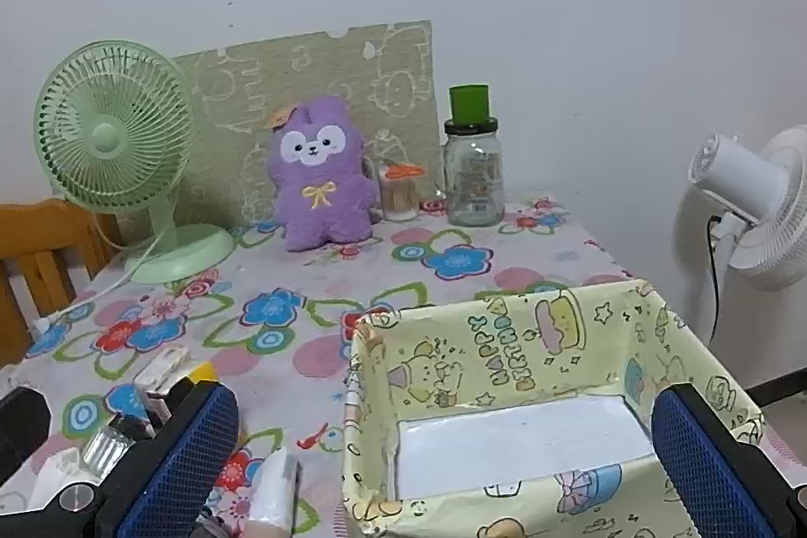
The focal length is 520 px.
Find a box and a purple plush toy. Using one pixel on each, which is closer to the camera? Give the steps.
Box: at (594, 339), depth ≈ 33.8 cm
Purple plush toy: at (322, 202), depth ≈ 66.7 cm
Compare the depths: 33.8 < 66.7
Closer: box
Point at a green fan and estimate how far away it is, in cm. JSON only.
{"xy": [112, 111], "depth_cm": 49.7}
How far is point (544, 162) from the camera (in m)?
0.837
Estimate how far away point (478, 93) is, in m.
0.647
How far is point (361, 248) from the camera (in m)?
0.671
